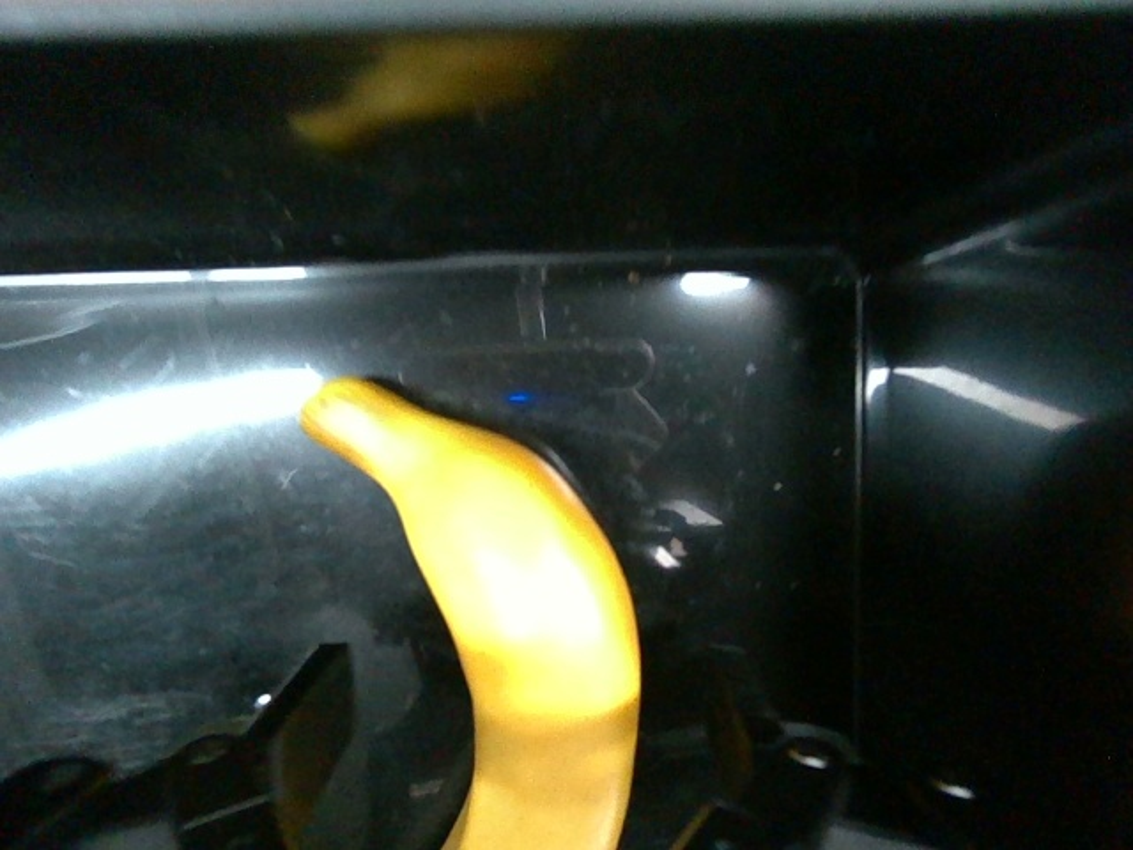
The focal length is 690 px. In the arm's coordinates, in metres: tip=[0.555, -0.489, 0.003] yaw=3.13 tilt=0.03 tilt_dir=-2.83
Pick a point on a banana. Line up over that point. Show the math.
Banana: pixel (512, 618)
Going straight down, the gripper lands at: (529, 692)
Gap right in the picture ≈ -0.002 m
Gap up in the picture ≈ 0.029 m
Picture right, in the arm's axes = (cos(yaw), sin(yaw)) = (cos(3.13), sin(3.13)) = (-1.000, 0.012)
Picture up, in the arm's axes = (-sin(yaw), cos(yaw)) = (-0.012, -1.000)
Move = gap right * picture right + gap up * picture up = -0.002 * (-1.000, 0.012) + 0.029 * (-0.012, -1.000) = (0.002, -0.029) m
New position = tip + move = (0.555, -0.489) + (0.002, -0.029) = (0.557, -0.518) m
Length of the move = sqrt(0.002^2 + (-0.029)^2) = 0.029 m
Lined up to begin with (within 0.02 m)? 0.029 >= 0.02, so no
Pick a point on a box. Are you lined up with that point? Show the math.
Box: pixel (140, 530)
Going straight down, the gripper lands at: (529, 692)
Gap right in the picture ≈ -0.093 m
Gap up in the picture ≈ 0.040 m
Picture right, in the arm's axes = (cos(yaw), sin(yaw)) = (cos(3.13), sin(3.13)) = (-1.000, 0.012)
Picture up, in the arm's axes = (-sin(yaw), cos(yaw)) = (-0.012, -1.000)
Move = gap right * picture right + gap up * picture up = -0.093 * (-1.000, 0.012) + 0.040 * (-0.012, -1.000) = (0.093, -0.041) m
New position = tip + move = (0.555, -0.489) + (0.093, -0.041) = (0.648, -0.530) m
Length of the move = sqrt(0.093^2 + (-0.041)^2) = 0.102 m
Lined up (within 0.02 m)? 0.102 >= 0.02, so no
